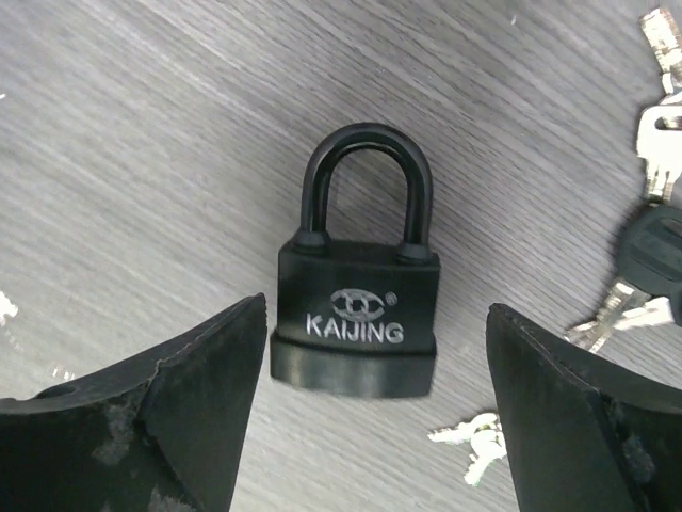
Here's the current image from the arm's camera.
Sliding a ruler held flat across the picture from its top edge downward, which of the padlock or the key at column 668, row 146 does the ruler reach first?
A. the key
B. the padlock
A.

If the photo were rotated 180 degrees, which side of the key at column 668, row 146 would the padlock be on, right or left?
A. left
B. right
B.

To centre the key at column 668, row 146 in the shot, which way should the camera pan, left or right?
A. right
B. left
A.

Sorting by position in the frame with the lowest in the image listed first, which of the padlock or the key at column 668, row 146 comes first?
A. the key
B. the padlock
B.

